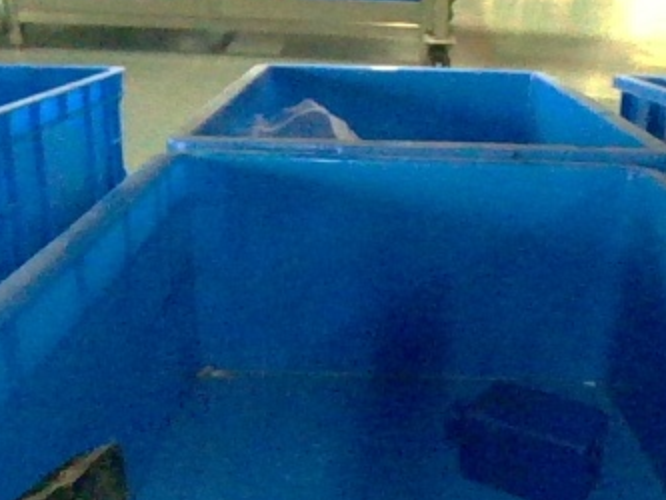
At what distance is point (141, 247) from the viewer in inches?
17.26

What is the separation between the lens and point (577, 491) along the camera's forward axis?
0.411 meters

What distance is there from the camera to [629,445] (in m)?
0.475

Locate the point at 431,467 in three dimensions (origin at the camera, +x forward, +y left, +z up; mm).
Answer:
(466, -58, -129)

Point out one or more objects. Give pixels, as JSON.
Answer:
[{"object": "big blue bin", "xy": [391, 171]}]

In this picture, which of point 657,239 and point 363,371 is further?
point 363,371

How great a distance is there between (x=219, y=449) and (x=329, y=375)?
0.107m

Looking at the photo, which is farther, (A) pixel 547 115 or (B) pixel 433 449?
(A) pixel 547 115

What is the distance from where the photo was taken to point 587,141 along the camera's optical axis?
2.364 feet

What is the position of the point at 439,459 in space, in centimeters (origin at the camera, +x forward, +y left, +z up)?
(47.2, -6.4, -12.5)

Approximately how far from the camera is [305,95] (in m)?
0.995

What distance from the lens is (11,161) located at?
69.3 centimetres

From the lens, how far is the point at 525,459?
424 mm

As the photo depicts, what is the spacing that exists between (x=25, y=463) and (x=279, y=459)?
206mm

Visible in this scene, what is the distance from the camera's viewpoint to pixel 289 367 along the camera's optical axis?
0.565 m

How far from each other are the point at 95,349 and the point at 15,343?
81mm

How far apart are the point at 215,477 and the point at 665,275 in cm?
28.4

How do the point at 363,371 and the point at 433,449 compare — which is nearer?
the point at 433,449
